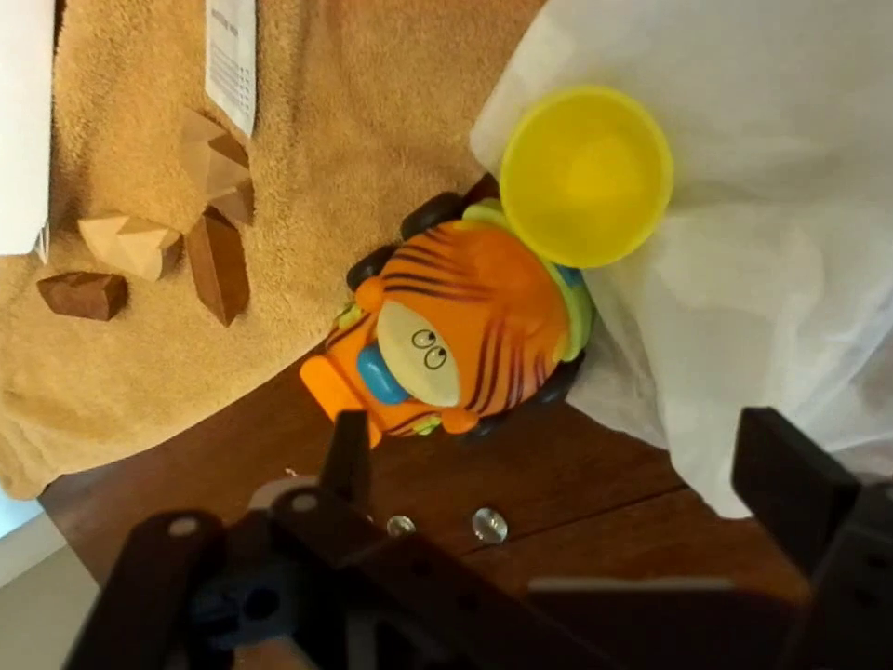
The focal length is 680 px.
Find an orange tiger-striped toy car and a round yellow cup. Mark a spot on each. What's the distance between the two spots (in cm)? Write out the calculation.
Orange tiger-striped toy car: at (470, 320), depth ~ 25.2 cm
Round yellow cup: at (585, 178), depth ~ 23.6 cm
Gap across the image ~ 6.2 cm
Depth gap = 25.2 - 23.6 = 1.6 cm
Total distance = sqrt(gap across the image**2 + depth gap**2) = sqrt(6.2**2 + 1.6**2) = 6.4 cm
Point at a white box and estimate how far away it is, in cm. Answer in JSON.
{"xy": [0, 130], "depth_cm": 37.1}
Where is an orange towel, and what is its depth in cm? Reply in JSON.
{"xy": [350, 111], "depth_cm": 30.5}
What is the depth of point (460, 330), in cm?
25.3
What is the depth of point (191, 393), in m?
0.47
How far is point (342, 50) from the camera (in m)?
0.29
